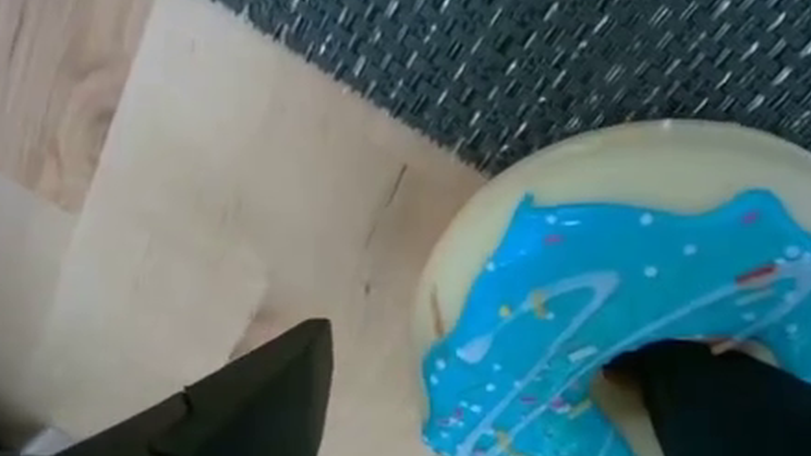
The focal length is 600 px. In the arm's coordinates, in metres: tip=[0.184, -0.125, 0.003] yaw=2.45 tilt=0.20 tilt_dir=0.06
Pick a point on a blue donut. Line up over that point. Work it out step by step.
Blue donut: at (608, 276)
Where the gripper would land: (490, 348)
Gap right in the image: about 0.017 m
Gap up in the image: about 0.023 m
Image right, in the arm's axes = (cos(yaw), sin(yaw)) = (cos(2.45), sin(2.45)) = (-0.770, 0.638)
Image up, in the arm's axes = (-sin(yaw), cos(yaw)) = (-0.638, -0.770)
Move = gap right * image right + gap up * image up = 0.017 * (-0.770, 0.638) + 0.023 * (-0.638, -0.770) = (-0.028, -0.007) m
New position = tip + move = (0.184, -0.125) + (-0.028, -0.007) = (0.156, -0.132) m
Length of the move = sqrt((-0.028)^2 + (-0.007)^2) = 0.029 m
Already lined up (within 0.02 m)? 0.029 >= 0.02, so no
